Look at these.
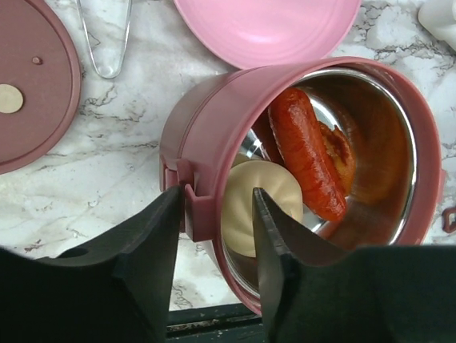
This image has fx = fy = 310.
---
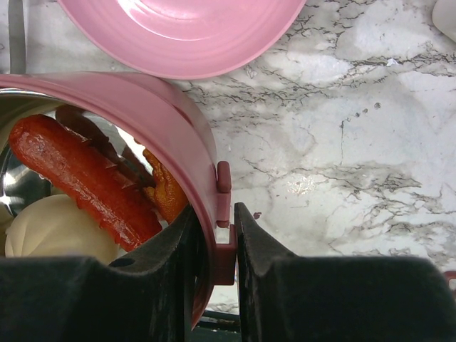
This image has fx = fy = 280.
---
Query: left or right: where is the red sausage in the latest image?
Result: Left.
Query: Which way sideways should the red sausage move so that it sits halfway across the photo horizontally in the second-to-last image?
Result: Left.
